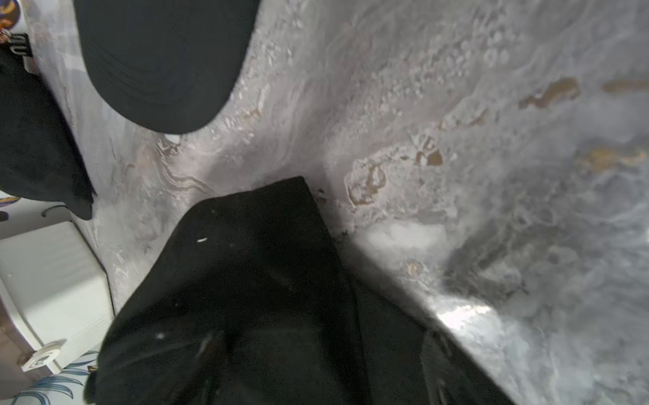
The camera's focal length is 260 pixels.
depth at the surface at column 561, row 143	70mm.
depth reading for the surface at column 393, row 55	87mm.
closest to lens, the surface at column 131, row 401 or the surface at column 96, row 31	The surface at column 131, row 401.
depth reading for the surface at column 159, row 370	101mm.
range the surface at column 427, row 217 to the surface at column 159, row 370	117mm.
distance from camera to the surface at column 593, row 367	83mm.
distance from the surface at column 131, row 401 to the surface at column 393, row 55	159mm.
